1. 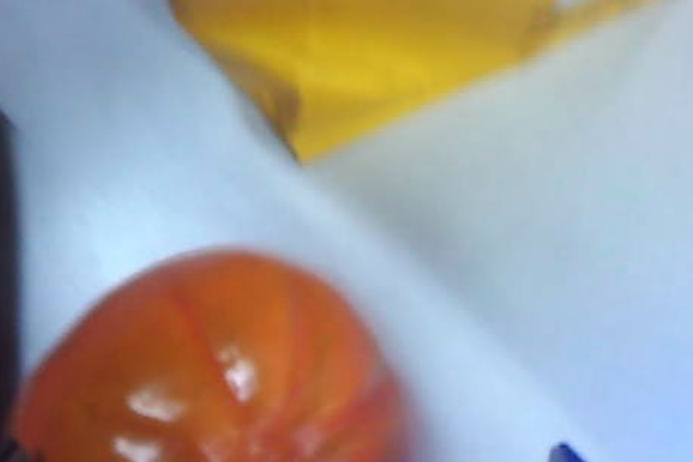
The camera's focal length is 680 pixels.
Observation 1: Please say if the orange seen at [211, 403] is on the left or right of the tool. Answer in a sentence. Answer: Relative to my fingers, the orange seen at [211, 403] is on my left.
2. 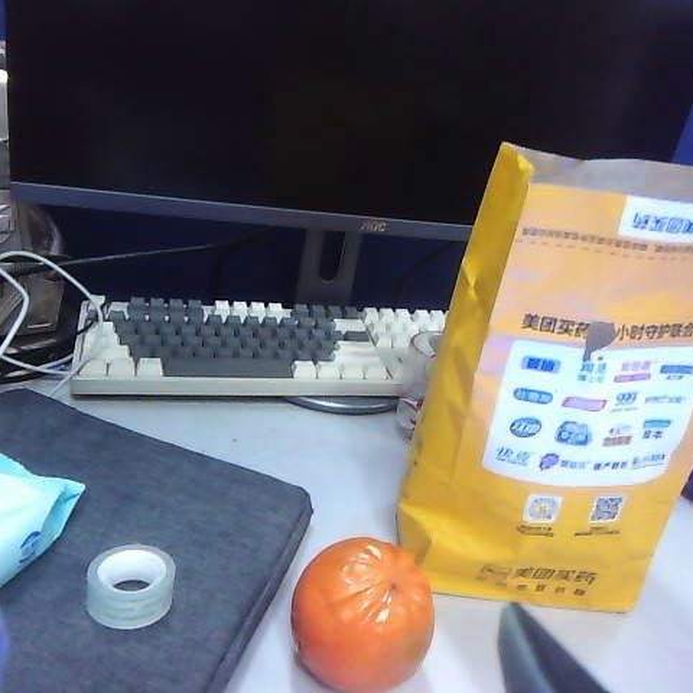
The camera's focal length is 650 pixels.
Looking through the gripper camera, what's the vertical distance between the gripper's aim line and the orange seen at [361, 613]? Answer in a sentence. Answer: Seen from the wrist camera, the orange seen at [361, 613] sits off the gripper axis vertically, at 19.5 centimetres down.
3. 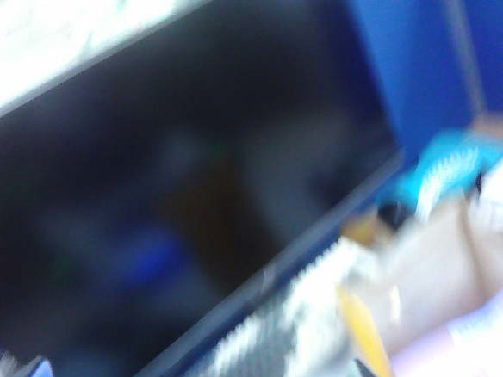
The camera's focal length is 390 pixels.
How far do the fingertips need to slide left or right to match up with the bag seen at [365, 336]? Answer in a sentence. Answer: Taken left-right from the claw, the bag seen at [365, 336] is located 11.2 centimetres right.
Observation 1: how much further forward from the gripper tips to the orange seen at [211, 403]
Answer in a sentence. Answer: For the fingertips to be even with the orange seen at [211, 403], the arm must advance 1.4 centimetres.
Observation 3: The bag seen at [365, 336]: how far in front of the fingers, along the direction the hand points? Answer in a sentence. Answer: The approach-axis offset between the TCP and the bag seen at [365, 336] is 16.0 centimetres.
